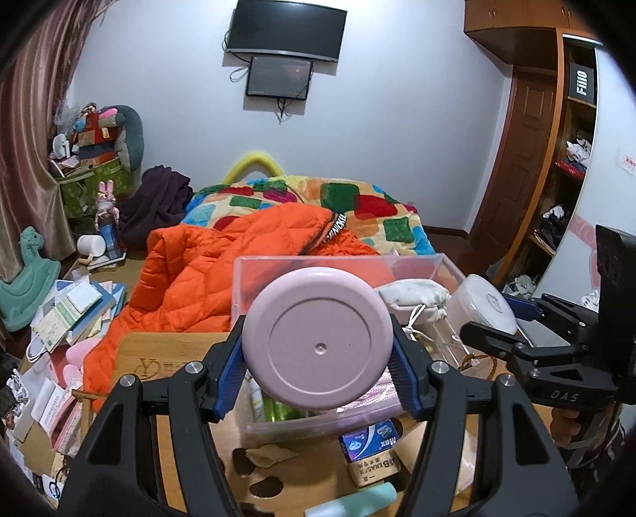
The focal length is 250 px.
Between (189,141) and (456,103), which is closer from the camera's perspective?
(189,141)

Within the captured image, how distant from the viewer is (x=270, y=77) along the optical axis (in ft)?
3.960

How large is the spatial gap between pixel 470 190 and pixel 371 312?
2589mm

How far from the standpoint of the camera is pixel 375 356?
0.087m

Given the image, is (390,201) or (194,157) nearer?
(390,201)

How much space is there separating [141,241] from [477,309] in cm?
93.9

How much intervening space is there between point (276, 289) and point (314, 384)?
1.57 inches

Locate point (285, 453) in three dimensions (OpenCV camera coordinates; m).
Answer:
(-0.026, 0.152, 0.142)

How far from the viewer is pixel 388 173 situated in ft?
5.996

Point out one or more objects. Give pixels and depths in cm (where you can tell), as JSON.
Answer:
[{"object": "eraser carton", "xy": [373, 469]}, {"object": "wooden lap desk", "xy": [159, 358], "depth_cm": 19.0}, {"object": "clear plastic storage box", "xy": [421, 261]}, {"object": "mint-green tube", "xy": [358, 503]}]

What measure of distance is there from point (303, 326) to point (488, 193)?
2.585 meters

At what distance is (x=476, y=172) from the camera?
6.394ft

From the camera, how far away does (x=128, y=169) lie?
3.809 feet

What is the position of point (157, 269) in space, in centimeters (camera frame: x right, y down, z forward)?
(-27.2, 2.2, 34.7)

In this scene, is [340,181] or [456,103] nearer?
[340,181]

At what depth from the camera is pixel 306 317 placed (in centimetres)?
8.8

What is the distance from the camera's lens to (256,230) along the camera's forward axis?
34.3cm

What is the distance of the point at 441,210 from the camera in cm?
215.0
